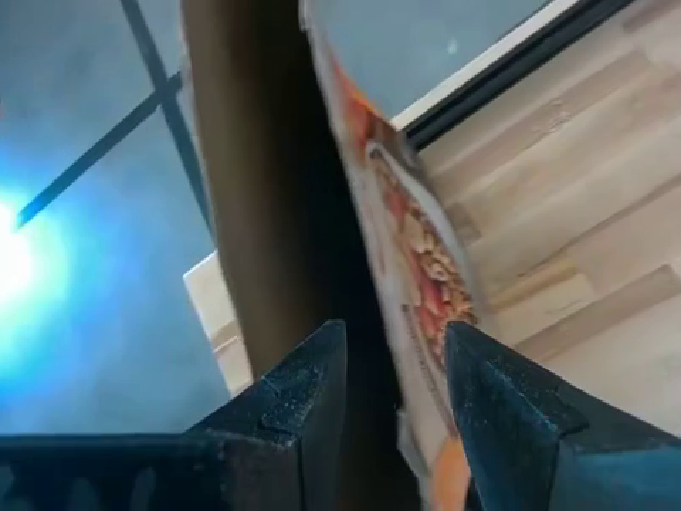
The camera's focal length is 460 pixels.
A string stretched from pixel (x=583, y=347) to pixel (x=602, y=67) would measure 22.1 cm.
Pixel (x=74, y=413) has a depth from the camera of 188.4 cm.
Between pixel (x=473, y=437) and pixel (x=484, y=107), the one lying at greater depth is pixel (x=484, y=107).
From the viewpoint of this photo, pixel (x=602, y=67) is 35.8 cm away.
In this image, the depth of pixel (x=226, y=408) is roughly 6.5 cm.
